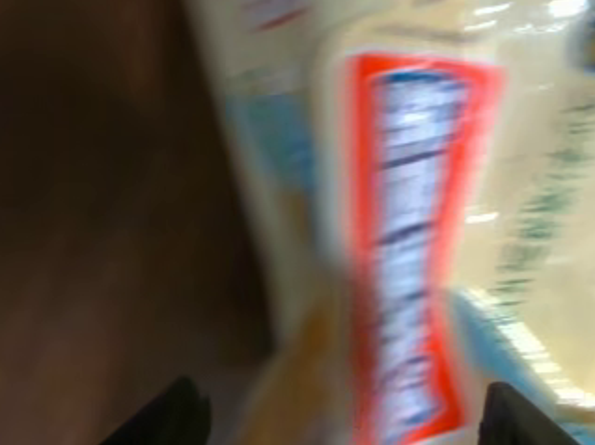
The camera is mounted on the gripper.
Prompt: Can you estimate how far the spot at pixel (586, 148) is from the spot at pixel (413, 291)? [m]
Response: 0.058

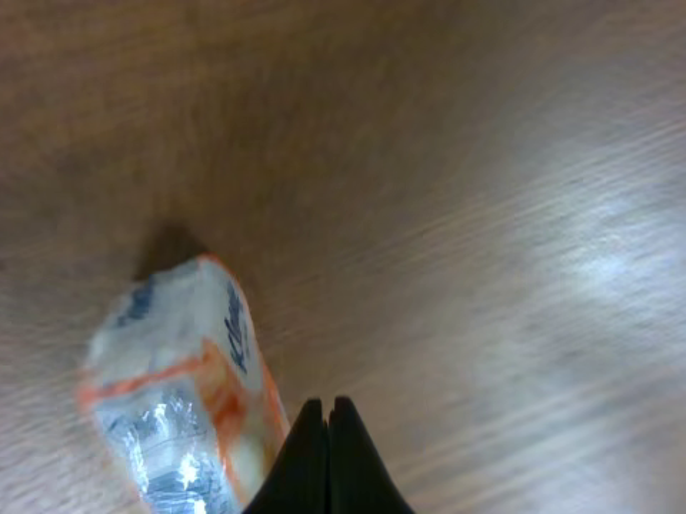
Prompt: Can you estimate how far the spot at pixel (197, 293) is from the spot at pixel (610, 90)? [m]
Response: 0.122

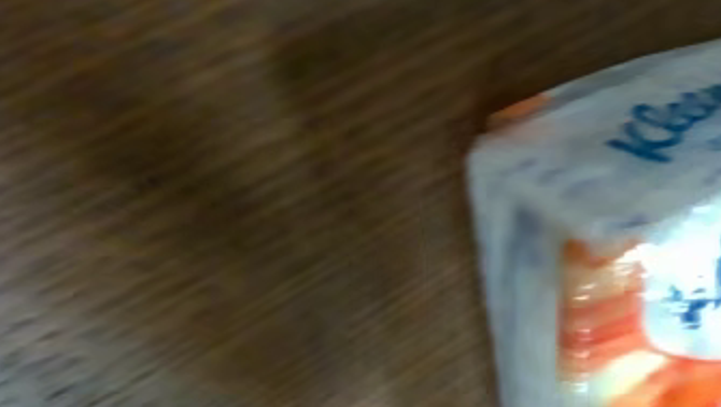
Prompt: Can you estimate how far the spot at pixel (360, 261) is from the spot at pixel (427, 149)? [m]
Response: 0.016

